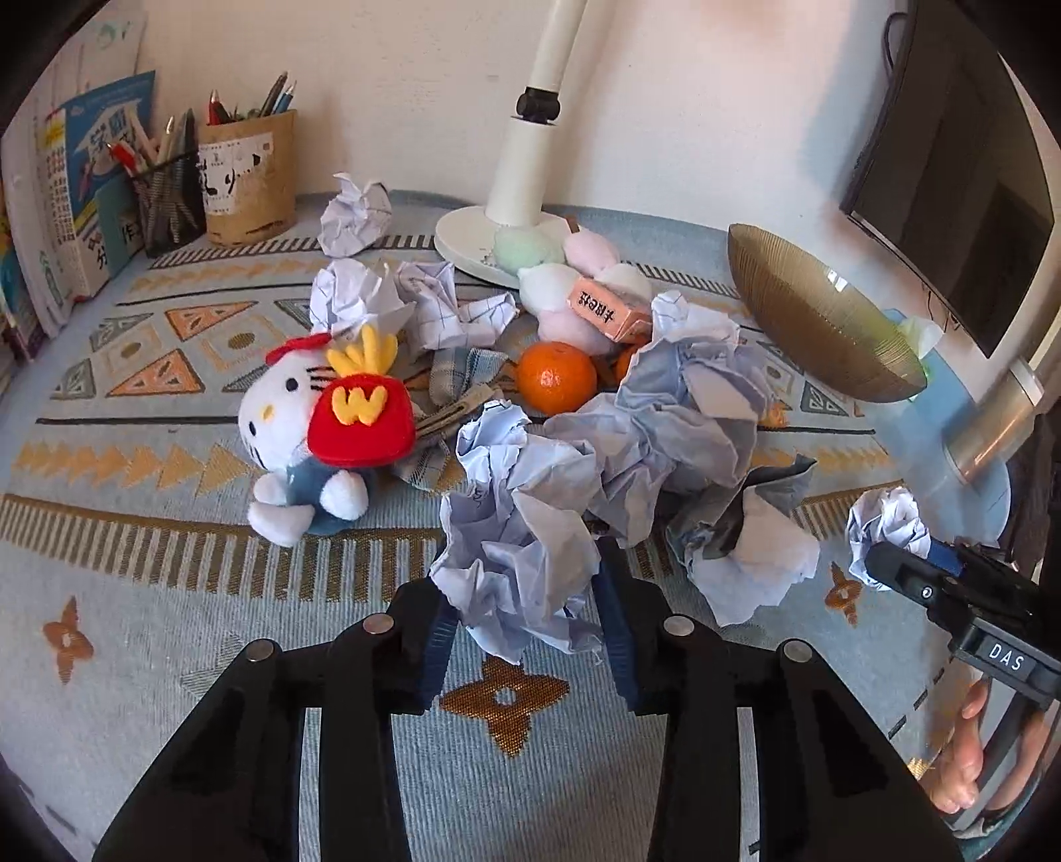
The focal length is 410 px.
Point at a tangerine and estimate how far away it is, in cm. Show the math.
Location: (555, 376)
Edges: (517, 385), (595, 366)
Span in the image = sqrt((595 - 517)^2 + (385 - 366)^2) = 80 px
Actual span: about 4.0 cm
Depth = focal length * actual span / span in the image = 410 * 4.0 / 80 = 20.5 cm
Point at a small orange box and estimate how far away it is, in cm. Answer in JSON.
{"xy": [607, 309], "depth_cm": 20.4}
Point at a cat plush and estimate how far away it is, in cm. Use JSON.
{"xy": [298, 424], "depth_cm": 12.9}
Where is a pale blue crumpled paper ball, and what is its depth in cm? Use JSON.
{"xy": [523, 557], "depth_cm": 9.0}
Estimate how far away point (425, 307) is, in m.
0.20
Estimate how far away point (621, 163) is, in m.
0.35
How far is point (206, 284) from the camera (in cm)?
22.7
